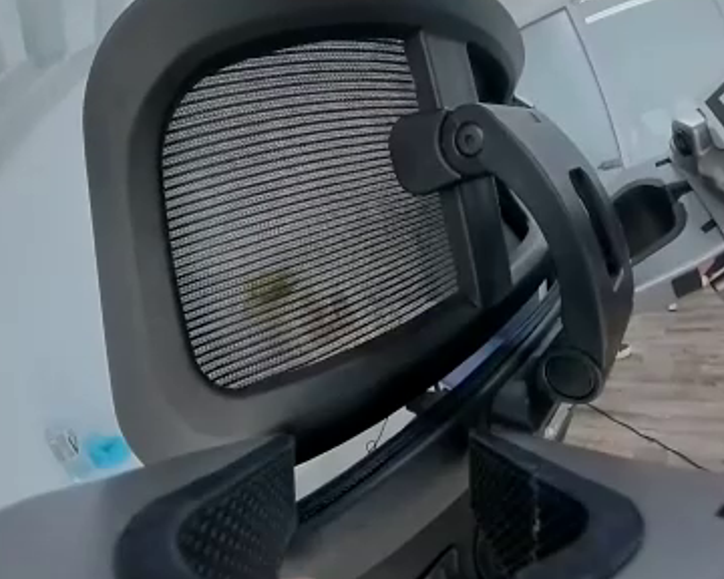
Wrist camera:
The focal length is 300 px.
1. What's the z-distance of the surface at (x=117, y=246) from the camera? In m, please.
0.081 m
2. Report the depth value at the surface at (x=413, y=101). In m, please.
0.108 m
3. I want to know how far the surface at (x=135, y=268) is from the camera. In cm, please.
8.2 cm
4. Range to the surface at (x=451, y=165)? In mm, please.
100 mm
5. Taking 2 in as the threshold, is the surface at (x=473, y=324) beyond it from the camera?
yes
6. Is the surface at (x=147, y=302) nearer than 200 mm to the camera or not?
yes
